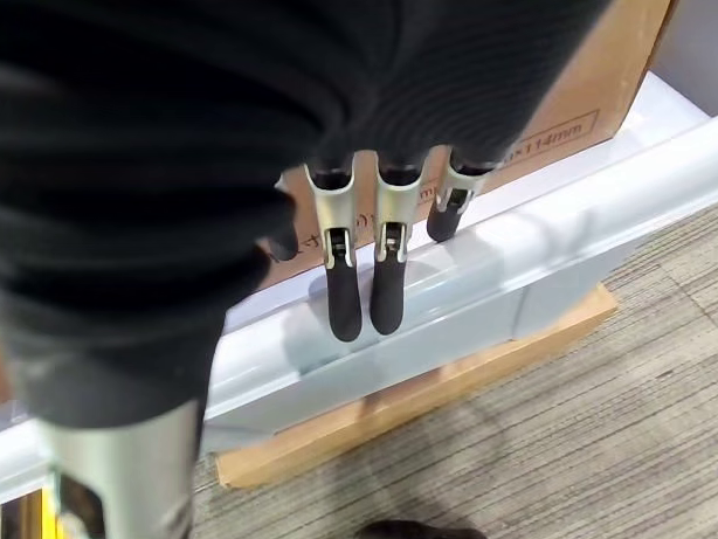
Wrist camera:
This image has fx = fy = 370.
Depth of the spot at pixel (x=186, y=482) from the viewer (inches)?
3 in or so.

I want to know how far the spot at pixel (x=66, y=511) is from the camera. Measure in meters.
Estimated at 0.06 m.

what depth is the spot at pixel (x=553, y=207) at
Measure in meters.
0.15 m, roughly.

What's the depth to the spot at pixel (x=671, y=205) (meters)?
Around 0.16 m.

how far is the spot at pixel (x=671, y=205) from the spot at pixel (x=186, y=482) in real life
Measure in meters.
0.19 m or so.

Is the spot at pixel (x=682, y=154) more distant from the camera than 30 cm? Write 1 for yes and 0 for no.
0

